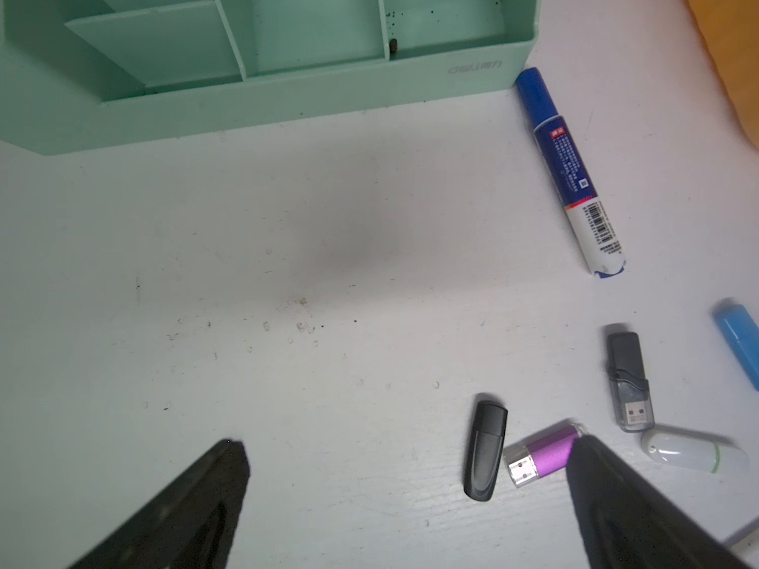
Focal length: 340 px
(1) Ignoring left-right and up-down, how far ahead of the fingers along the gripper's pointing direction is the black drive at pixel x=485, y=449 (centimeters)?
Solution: 7.0 centimeters.
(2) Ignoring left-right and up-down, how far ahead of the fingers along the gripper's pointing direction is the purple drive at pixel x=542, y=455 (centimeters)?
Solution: 7.0 centimeters.
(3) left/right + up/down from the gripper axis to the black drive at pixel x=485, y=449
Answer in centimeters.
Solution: Right 4.4 centimeters / down 9.6 centimeters.
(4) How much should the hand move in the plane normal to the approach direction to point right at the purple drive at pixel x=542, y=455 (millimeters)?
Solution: Right 78 millimeters / down 101 millimeters.
